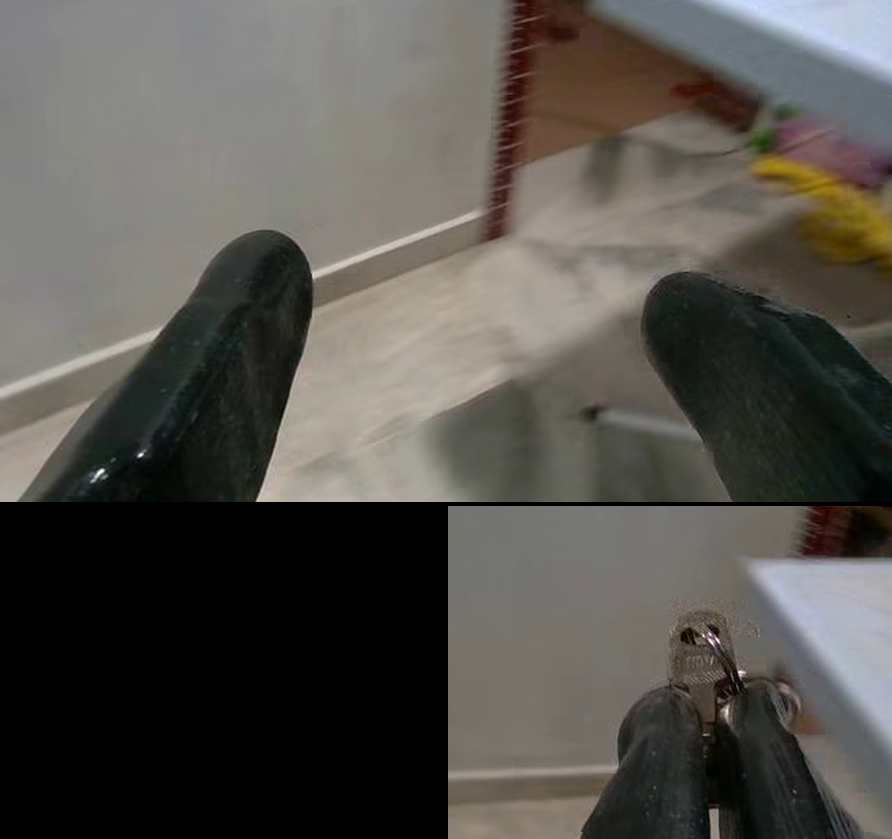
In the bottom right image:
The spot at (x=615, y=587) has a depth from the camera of 914 mm.
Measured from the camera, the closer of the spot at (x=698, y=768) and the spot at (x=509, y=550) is the spot at (x=698, y=768).
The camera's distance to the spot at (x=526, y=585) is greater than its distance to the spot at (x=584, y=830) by 829 mm.
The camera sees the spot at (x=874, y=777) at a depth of 258 mm.
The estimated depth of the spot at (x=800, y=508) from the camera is 876 mm.
